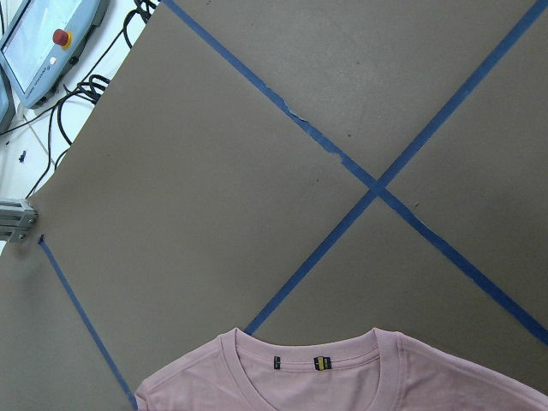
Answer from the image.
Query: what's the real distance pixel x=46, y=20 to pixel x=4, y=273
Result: 20.7 inches
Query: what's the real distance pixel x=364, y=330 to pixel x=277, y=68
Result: 11.5 inches
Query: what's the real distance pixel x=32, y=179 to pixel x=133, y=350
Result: 20.5 inches
